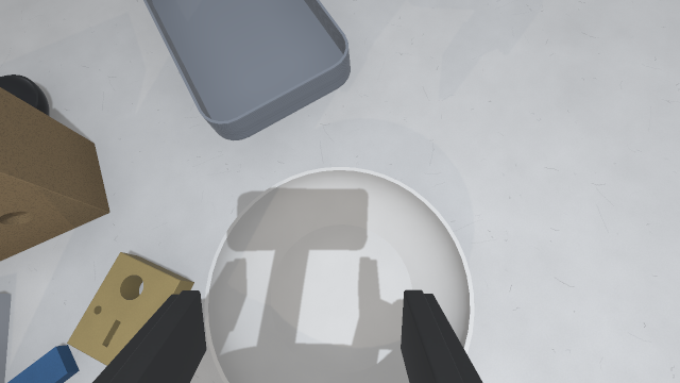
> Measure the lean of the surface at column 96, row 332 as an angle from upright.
90 degrees.
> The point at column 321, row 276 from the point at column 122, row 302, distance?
129 mm.
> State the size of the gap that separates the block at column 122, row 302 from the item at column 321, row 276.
33 mm.
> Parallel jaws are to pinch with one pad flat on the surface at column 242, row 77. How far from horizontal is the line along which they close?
90 degrees.
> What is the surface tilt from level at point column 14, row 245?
90 degrees.
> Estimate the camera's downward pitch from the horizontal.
71 degrees.
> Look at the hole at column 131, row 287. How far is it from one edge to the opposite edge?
16 mm.
